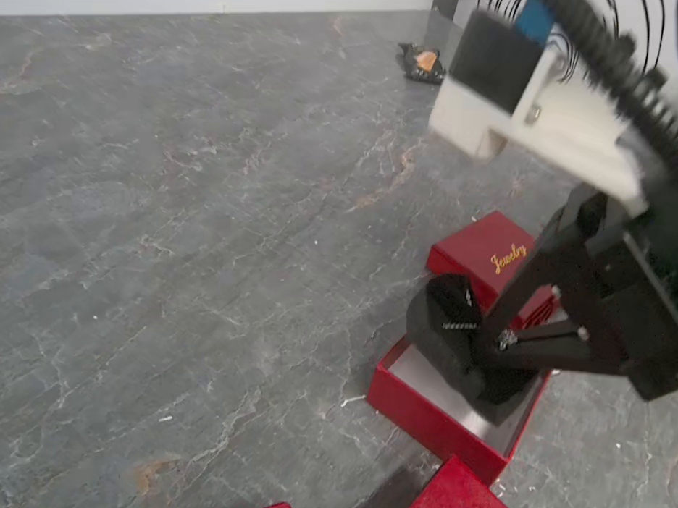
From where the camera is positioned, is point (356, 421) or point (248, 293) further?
point (248, 293)

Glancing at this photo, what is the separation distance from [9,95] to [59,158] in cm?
8.0

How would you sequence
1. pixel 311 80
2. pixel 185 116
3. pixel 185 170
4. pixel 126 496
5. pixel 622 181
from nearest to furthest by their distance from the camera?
pixel 622 181
pixel 126 496
pixel 185 170
pixel 185 116
pixel 311 80

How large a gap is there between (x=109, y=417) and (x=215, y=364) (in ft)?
0.17

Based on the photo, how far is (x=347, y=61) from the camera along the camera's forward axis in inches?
22.91

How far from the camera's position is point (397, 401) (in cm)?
25.2

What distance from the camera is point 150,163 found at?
0.39 m

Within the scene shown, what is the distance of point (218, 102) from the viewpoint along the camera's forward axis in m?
0.47

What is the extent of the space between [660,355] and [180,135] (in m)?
0.38

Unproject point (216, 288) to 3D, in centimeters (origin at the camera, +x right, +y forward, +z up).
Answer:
(-7.0, 31.5, -2.1)

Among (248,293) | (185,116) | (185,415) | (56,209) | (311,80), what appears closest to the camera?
(185,415)

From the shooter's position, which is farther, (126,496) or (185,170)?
(185,170)

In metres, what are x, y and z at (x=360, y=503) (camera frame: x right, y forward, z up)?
(0.011, 0.230, -0.113)

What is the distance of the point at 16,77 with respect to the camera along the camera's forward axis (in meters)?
0.44

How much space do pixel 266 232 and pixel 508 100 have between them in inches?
8.43

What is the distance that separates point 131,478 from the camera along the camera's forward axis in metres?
0.23

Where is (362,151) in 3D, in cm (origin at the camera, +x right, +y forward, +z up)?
(2.5, 45.2, 8.5)

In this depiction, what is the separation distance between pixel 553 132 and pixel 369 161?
0.28 m

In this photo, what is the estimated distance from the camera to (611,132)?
0.549 ft

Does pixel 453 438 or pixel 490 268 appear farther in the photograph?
pixel 490 268

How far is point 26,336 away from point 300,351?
0.433 feet

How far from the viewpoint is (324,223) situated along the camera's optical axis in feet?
1.23

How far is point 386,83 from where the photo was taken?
0.56 m
